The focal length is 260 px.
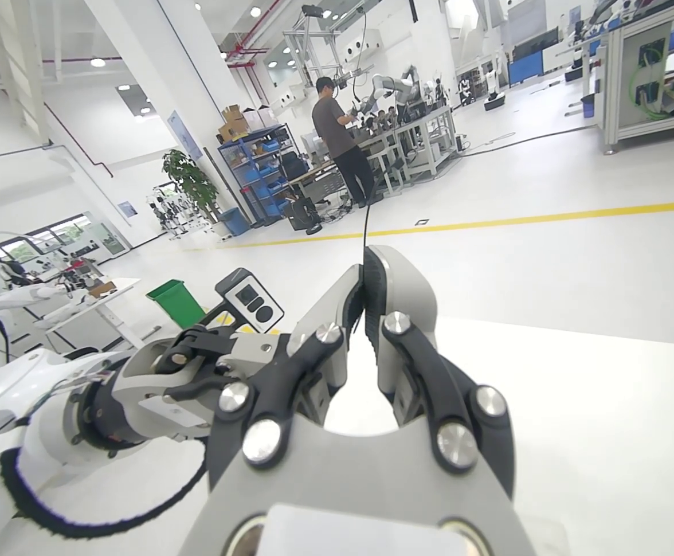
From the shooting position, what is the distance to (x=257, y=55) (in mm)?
5926

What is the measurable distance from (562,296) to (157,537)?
159.8 centimetres

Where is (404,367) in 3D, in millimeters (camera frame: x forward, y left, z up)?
(80, -22, -28)

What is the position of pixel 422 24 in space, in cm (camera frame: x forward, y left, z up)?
(479.8, -178.7, 524.6)

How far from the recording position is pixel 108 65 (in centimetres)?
526.8

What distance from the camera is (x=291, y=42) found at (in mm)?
3368

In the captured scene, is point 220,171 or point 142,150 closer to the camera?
point 220,171

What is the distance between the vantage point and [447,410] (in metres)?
0.062

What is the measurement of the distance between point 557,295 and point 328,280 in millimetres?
1593

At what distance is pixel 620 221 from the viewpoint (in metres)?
1.307

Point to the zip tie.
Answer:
[365,225]

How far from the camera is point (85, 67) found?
5.183 metres

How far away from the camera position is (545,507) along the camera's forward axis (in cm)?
21.9

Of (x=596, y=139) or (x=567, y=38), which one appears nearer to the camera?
(x=596, y=139)

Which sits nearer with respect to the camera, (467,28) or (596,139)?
(596,139)

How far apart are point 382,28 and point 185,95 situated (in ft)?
13.873

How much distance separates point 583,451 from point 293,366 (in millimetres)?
325

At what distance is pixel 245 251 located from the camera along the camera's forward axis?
13.480ft
